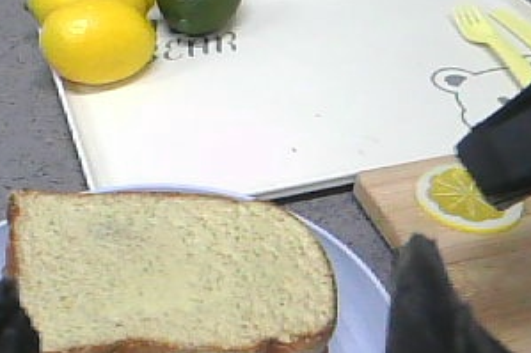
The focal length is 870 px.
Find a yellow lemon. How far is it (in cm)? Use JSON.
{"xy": [98, 39], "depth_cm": 56.5}
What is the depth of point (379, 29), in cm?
67.3
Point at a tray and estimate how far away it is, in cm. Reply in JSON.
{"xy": [343, 73], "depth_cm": 61.8}
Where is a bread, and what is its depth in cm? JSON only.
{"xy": [153, 288], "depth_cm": 35.9}
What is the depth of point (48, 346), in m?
0.322
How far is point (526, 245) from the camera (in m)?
0.448
